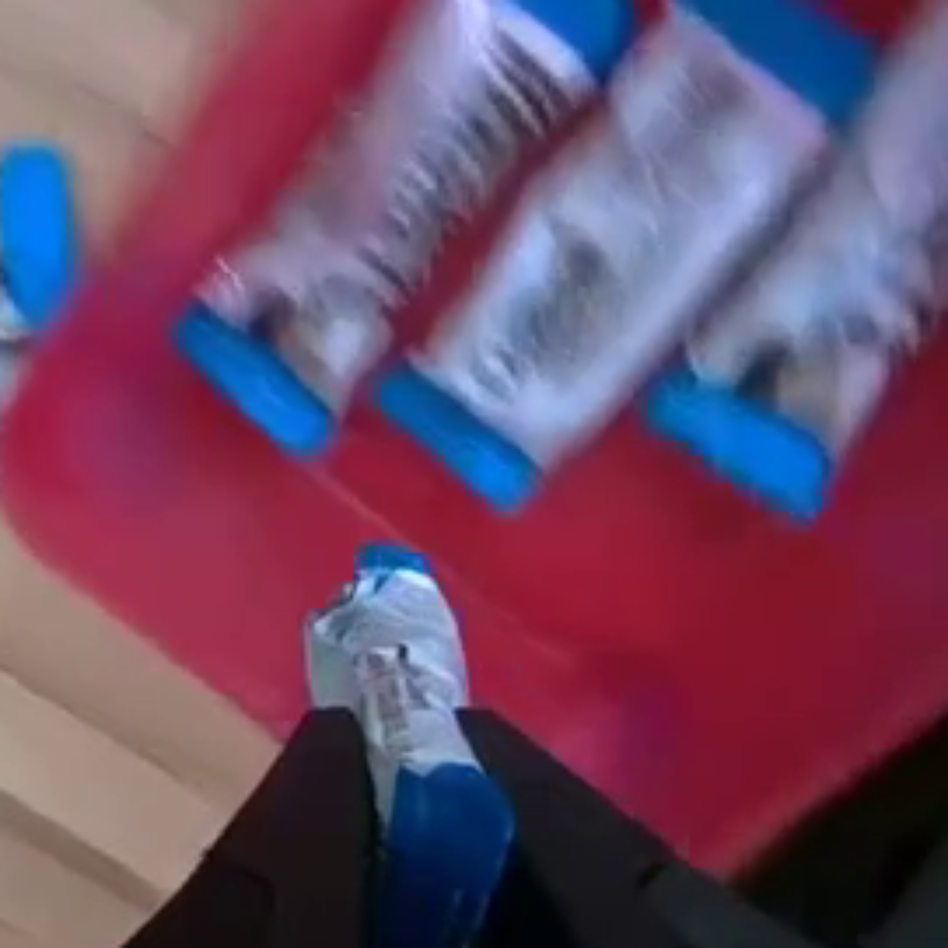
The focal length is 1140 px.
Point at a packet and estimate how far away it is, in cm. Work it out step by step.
Pixel: (659, 197)
Endpoints: (545, 171), (710, 295)
Apparent size = sqrt((710 - 545)^2 + (295 - 171)^2) = 206 px
Physical size ≈ 3.3 cm
Distance = focal length * physical size / apparent size = 1140 * 3.3 / 206 = 18.3 cm
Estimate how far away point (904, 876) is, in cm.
20.6
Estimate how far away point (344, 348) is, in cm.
20.3
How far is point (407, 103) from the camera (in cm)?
18.0
